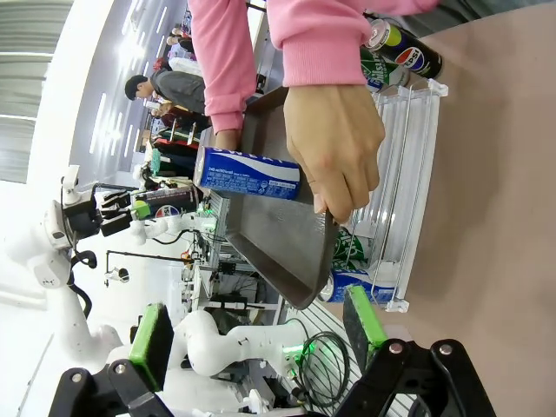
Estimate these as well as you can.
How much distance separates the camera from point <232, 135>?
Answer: 25.2 in.
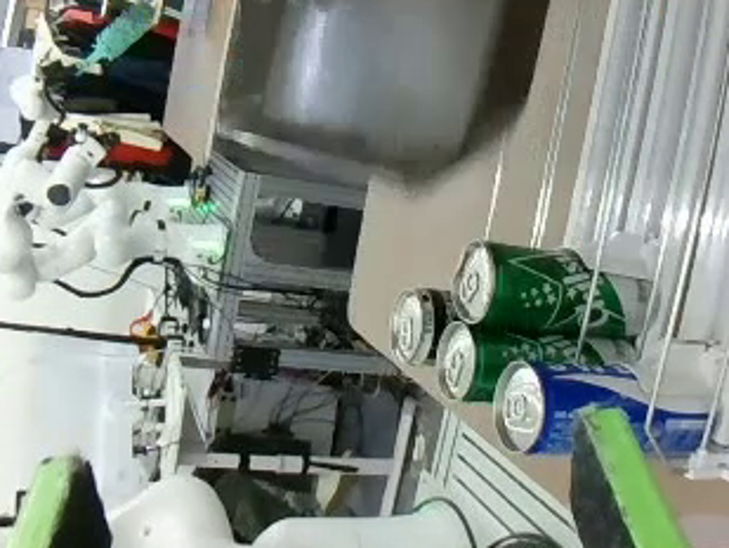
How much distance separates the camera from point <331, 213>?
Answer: 120.5 in.
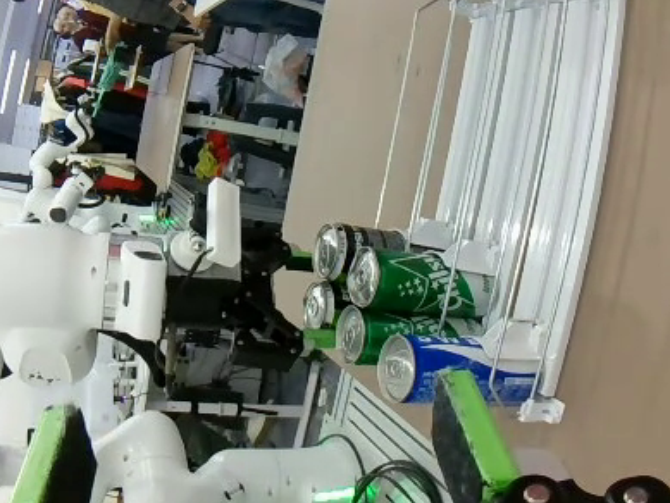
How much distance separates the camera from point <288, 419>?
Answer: 117.2 in.
